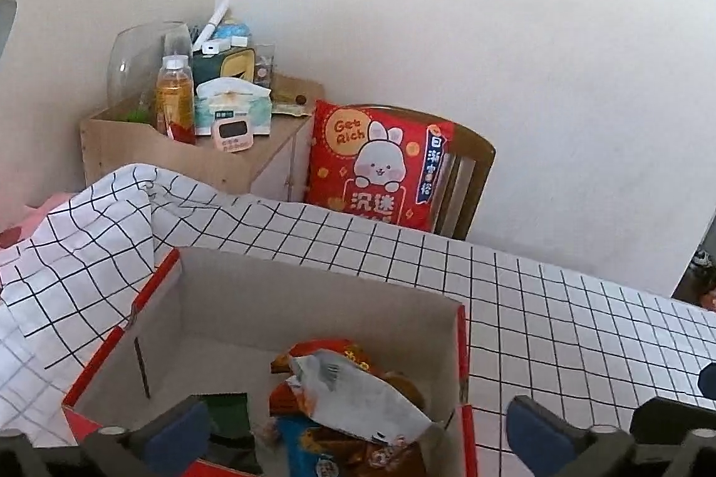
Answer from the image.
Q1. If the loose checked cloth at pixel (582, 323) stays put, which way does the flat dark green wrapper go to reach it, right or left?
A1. Right

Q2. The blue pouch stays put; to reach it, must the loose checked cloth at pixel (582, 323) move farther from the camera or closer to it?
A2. Closer

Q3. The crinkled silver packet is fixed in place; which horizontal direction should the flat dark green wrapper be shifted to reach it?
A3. Right

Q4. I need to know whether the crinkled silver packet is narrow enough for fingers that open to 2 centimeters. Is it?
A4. No

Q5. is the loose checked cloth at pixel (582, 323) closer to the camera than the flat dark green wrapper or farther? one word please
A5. Farther

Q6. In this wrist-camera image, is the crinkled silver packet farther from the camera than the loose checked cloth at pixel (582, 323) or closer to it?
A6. Closer

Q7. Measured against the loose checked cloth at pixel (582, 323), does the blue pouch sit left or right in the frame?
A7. Left

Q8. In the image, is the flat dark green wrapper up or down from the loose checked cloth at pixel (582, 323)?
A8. Down

